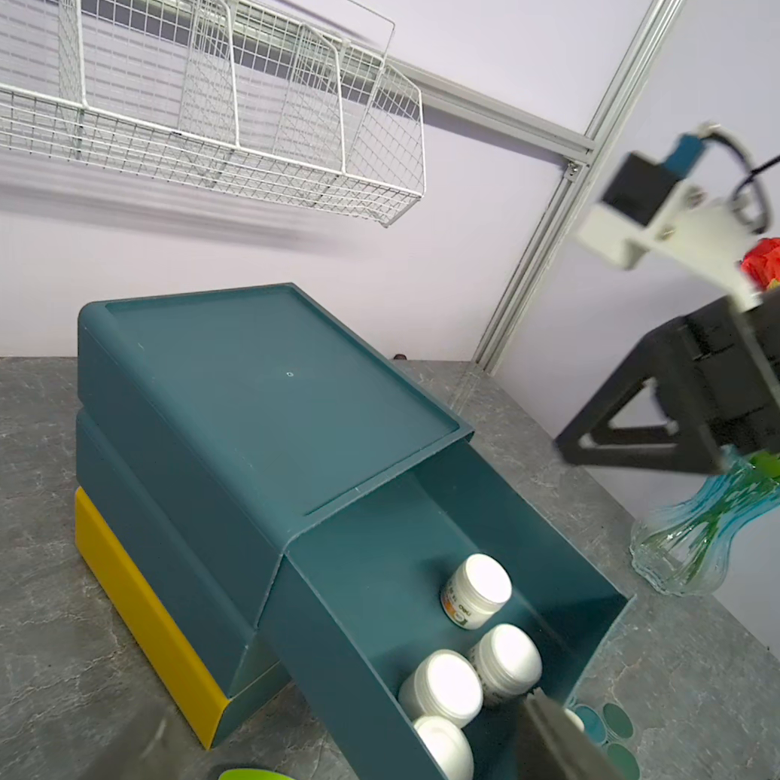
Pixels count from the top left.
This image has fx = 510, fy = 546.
Find the real distance, not the image one, between the white jar @ (x=479, y=587) and the white can @ (x=449, y=735).
~8.5 centimeters.
The white jar @ (x=479, y=587) — depth?
~30.3 centimeters.
how wide would u say the white jar @ (x=479, y=587) is
~4.3 centimeters.
